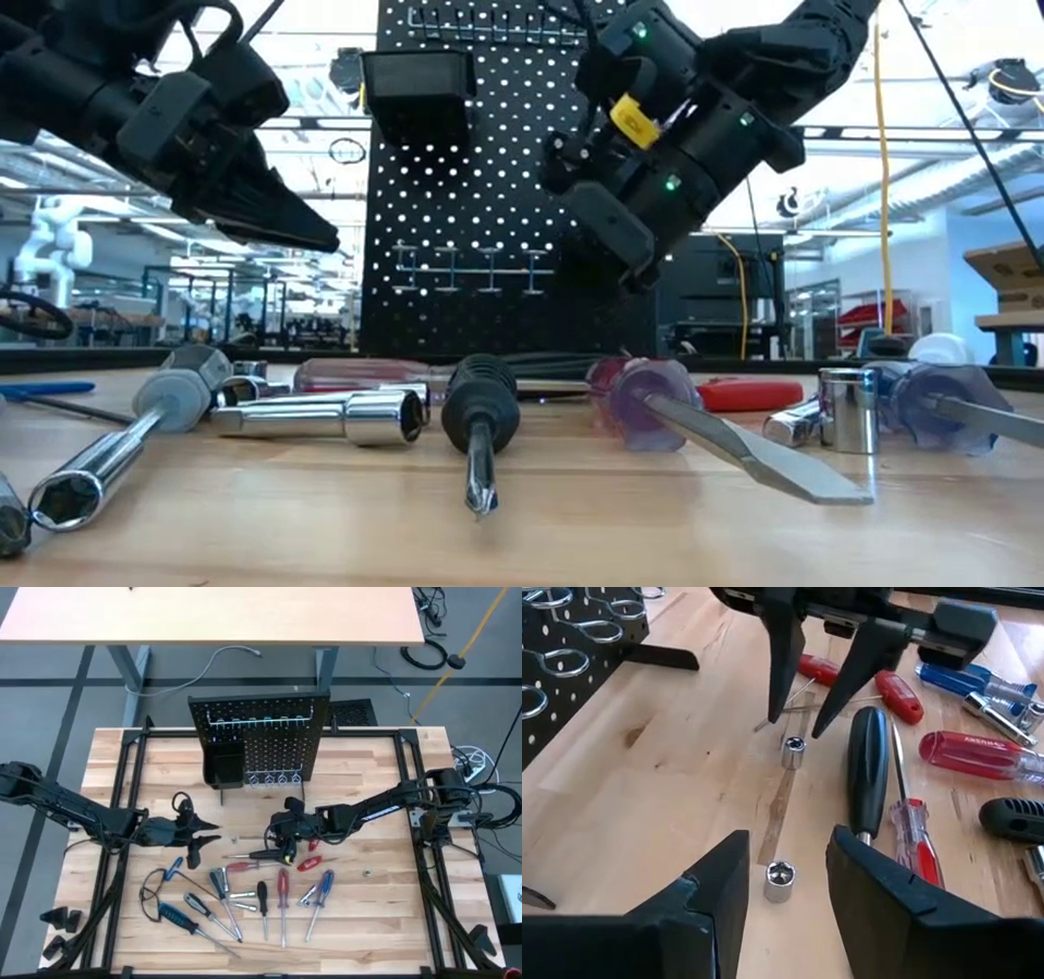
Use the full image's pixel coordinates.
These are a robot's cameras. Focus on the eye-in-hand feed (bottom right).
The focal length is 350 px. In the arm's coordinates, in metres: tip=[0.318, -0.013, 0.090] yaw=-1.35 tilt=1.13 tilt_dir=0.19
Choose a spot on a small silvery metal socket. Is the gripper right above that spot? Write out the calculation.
Small silvery metal socket: at (780, 881)
Going straight down, the gripper lands at: (766, 958)
Error right in the image ≈ 0.007 m
Error up in the image ≈ 0.032 m
Image right, in the arm's axes = (cos(yaw), sin(yaw)) = (cos(-1.35), sin(-1.35)) = (0.219, -0.976)
Image up, in the arm's axes = (-sin(yaw), cos(yaw)) = (0.976, 0.219)
Move = error right × image right + error up × image up = 0.007 × (0.219, -0.976) + 0.032 × (0.976, 0.219) = (0.033, 0.000) m
New position = tip + move = (0.318, -0.013) + (0.033, 0.000) = (0.351, -0.013) m
Distance to move = √(0.033² + 0.000²) = 0.033 m
Lined up (within 0.02 m)? 0.033 ≥ 0.02, so no
